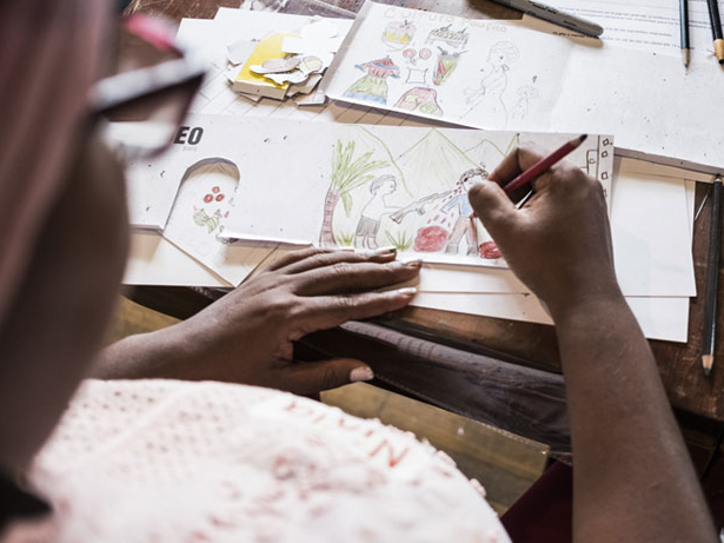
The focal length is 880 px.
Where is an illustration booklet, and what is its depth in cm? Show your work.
Position in the image: (341, 183)
Edges: (130, 183), (610, 183)
Size in pixels = 610 - 130 = 480 px
Actual size ≈ 35.7 cm
Depth = focal length · actual size / size in pixels = 880 · 35.7 / 480 = 65.5 cm
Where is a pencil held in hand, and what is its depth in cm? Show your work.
Position in the image: (544, 164)
Edges: (504, 191), (586, 134)
Size in pixels = √((586 - 504)² + (191 - 134)²) = 100 px
Actual size ≈ 6.8 cm
Depth = focal length · actual size / size in pixels = 880 · 6.8 / 100 = 59.8 cm
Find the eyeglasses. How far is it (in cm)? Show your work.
Position in the image: (144, 91)
Edges: (121, 159), (165, 22)
Size in pixels = √((165 - 121)² + (159 - 22)²) = 144 px
Actual size ≈ 6.6 cm
Depth = focal length · actual size / size in pixels = 880 · 6.6 / 144 = 40.3 cm
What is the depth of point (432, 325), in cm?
59.6
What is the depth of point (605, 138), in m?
0.656
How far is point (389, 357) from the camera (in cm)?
60.8
